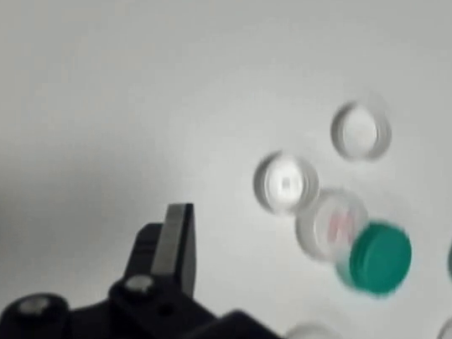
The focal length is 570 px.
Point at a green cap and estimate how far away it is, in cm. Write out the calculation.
Location: (381, 254)
Edge pixels: (369, 293), (391, 225)
Size in the image = sqrt((391 - 369)^2 + (293 - 225)^2) = 71 px
True size ≈ 3.9 cm
Distance = focal length * true size / size in the image = 570 * 3.9 / 71 = 31.3 cm
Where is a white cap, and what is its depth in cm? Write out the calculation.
Location: (333, 221)
Edge pixels: (312, 256), (349, 191)
Size in the image = sqrt((349 - 312)^2 + (256 - 191)^2) = 75 px
True size ≈ 4.1 cm
Distance = focal length * true size / size in the image = 570 * 4.1 / 75 = 31.2 cm
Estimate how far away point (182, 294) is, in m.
0.111
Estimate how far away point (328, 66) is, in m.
0.324
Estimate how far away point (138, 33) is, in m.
0.285
